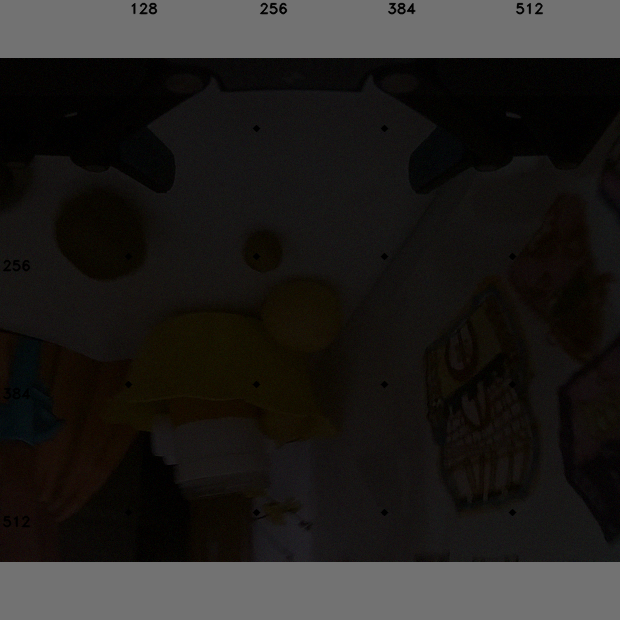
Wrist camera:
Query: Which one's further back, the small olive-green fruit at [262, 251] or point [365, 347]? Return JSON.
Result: {"estimate": "point [365, 347]"}
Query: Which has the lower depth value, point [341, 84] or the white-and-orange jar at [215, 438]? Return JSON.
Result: {"estimate": "point [341, 84]"}
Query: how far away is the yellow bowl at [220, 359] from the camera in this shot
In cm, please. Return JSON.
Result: {"estimate_cm": 27}
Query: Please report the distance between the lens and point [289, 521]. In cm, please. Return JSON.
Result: {"estimate_cm": 34}
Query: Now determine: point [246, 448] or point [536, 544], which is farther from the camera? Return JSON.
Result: {"estimate": "point [246, 448]"}
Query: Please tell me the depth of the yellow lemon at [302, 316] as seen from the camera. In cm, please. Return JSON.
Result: {"estimate_cm": 27}
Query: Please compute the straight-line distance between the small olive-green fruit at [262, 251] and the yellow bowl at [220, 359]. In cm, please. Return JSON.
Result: {"estimate_cm": 9}
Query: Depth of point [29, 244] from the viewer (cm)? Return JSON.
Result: {"estimate_cm": 23}
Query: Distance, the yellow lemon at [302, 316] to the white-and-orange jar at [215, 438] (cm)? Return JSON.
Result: {"estimate_cm": 12}
